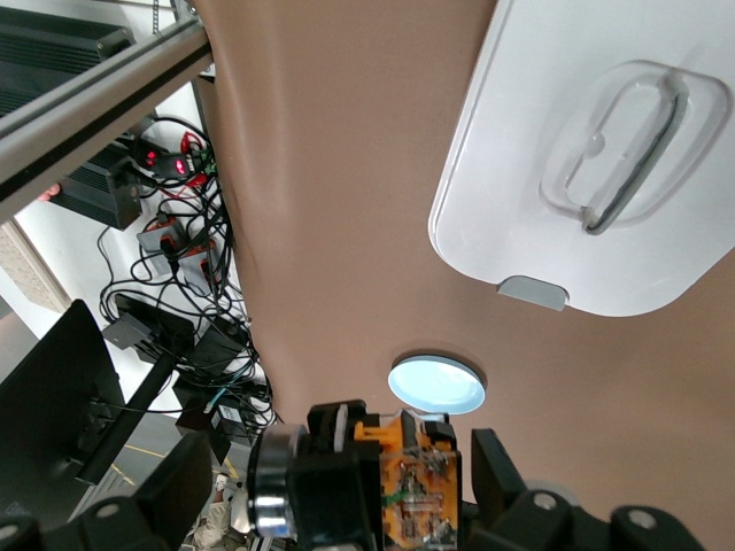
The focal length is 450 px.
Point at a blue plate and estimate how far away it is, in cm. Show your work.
Position in the image: (436, 385)
Endpoints: (388, 379), (484, 384)
Apparent size = √((484 − 388)² + (384 − 379)²) = 96 px
True size ≈ 18.4 cm
Depth = focal length × true size ÷ apparent size = 450 × 18.4 ÷ 96 = 86.2 cm
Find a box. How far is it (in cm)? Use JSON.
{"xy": [597, 172], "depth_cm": 33.2}
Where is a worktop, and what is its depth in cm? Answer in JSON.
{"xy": [334, 207], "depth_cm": 61.4}
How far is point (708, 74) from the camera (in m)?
0.271
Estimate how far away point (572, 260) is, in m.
0.389
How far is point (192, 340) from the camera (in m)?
0.983
